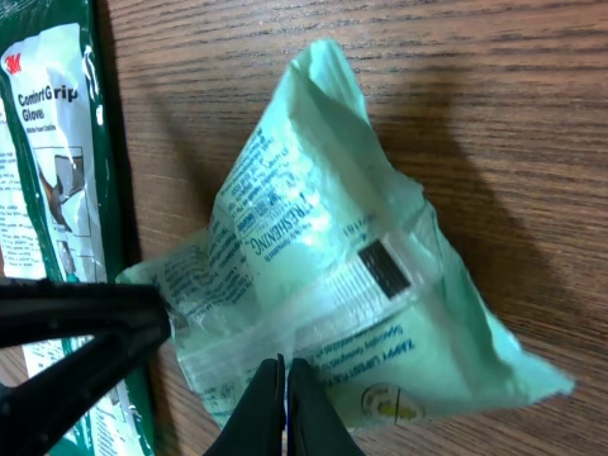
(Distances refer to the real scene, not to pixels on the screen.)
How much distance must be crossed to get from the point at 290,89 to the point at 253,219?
0.029 meters

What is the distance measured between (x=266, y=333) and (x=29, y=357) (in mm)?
240

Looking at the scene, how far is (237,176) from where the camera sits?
92 mm

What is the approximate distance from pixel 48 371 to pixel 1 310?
0.032 metres

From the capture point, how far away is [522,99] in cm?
8.6

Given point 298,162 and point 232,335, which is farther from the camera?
point 232,335

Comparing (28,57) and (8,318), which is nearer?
(8,318)

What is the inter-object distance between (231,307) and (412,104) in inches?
2.65

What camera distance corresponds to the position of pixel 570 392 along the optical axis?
0.094m

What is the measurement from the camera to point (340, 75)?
80 millimetres

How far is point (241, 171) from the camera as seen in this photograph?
92mm

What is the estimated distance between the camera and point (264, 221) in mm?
89

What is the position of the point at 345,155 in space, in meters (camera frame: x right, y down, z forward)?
(0.008, -0.014, 0.079)

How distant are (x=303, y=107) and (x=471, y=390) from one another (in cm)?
6.4

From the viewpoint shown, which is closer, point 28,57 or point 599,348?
point 599,348

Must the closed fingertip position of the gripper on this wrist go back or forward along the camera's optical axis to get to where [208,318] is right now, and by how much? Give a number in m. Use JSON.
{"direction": "forward", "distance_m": 0.019}

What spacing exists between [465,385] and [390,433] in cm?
5.6

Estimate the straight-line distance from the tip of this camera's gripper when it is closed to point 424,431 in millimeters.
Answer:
51

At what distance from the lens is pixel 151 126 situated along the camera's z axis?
157mm

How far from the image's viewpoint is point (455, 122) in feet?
0.310

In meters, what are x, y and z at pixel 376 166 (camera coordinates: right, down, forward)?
(0.014, -0.012, 0.082)

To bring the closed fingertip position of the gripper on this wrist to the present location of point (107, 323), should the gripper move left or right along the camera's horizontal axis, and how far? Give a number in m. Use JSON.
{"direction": "left", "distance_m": 0.056}

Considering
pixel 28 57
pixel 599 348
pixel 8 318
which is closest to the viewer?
pixel 599 348

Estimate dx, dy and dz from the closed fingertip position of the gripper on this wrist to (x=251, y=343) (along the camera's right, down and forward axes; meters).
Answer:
(-0.009, -0.006, 0.008)

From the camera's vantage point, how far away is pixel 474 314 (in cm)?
8.5

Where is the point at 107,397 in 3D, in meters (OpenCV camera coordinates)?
(-0.100, 0.086, 0.204)

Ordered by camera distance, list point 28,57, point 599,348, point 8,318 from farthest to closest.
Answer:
point 28,57
point 8,318
point 599,348
